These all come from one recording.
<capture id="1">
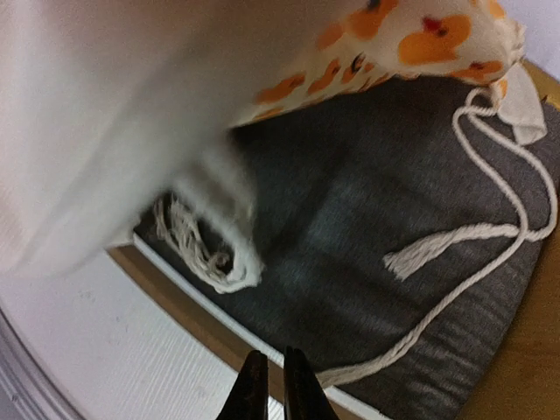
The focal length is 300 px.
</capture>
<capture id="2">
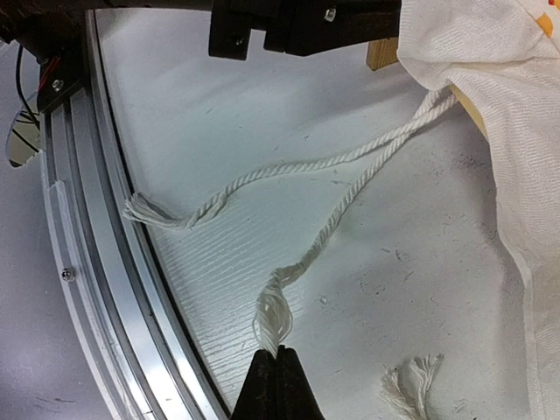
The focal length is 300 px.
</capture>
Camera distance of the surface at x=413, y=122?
about 20.0 cm
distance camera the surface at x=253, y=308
about 18.9 cm
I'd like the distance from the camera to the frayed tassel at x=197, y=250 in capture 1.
about 22.9 cm
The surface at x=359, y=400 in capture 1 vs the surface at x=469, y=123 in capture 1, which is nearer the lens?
the surface at x=359, y=400 in capture 1
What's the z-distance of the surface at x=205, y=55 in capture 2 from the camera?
about 24.4 cm
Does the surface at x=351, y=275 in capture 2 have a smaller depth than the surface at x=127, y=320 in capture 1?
yes
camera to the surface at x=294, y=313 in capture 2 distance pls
about 18.4 cm
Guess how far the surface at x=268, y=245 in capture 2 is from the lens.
about 19.7 cm
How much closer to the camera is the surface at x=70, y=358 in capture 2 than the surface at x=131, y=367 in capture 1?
8.6 cm
